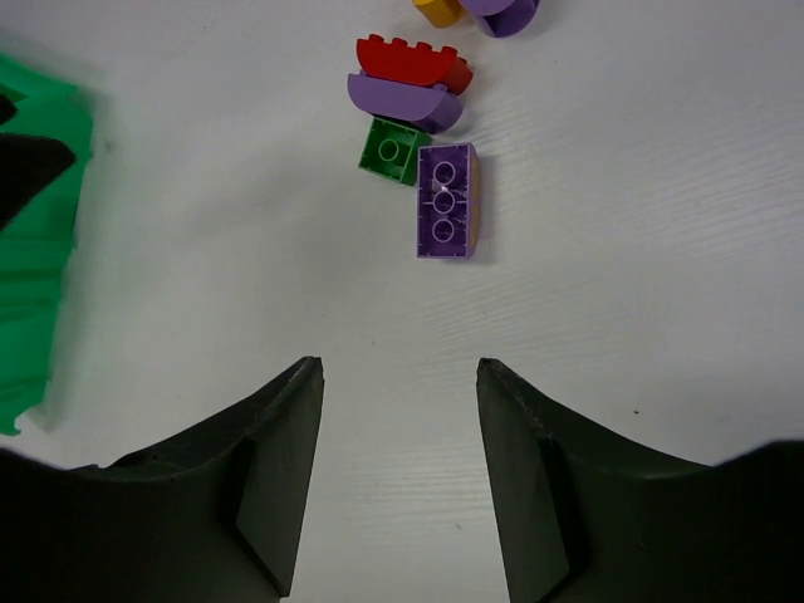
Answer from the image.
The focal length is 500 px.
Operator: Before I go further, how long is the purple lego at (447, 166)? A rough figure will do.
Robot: 6 centimeters
